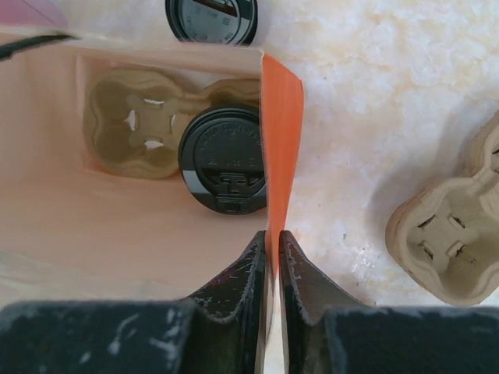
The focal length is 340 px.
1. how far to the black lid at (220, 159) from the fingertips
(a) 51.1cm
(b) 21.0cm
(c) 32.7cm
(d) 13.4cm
d
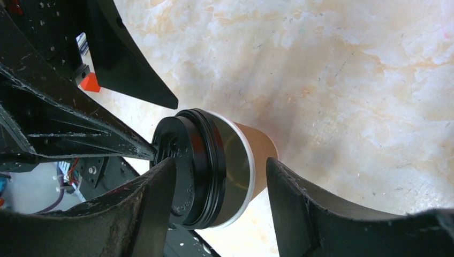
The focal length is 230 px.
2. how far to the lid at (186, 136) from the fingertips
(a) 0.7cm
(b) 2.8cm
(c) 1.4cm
b
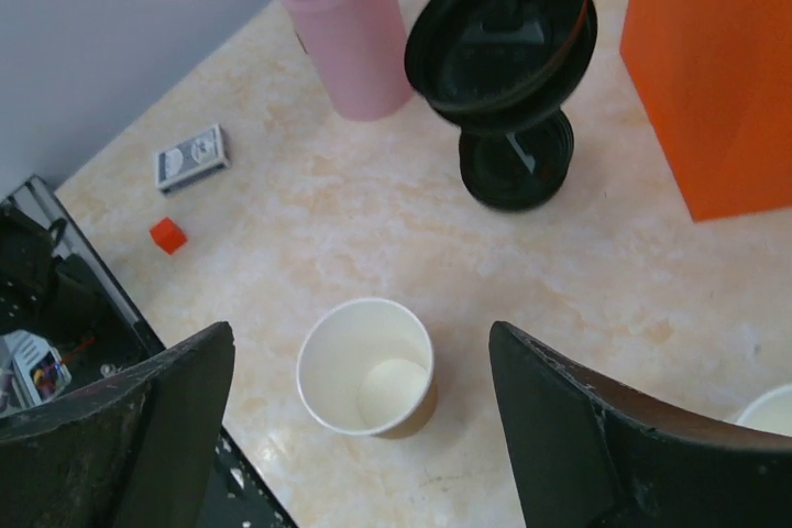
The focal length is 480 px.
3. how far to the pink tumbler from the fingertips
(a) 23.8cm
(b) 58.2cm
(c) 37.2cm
c
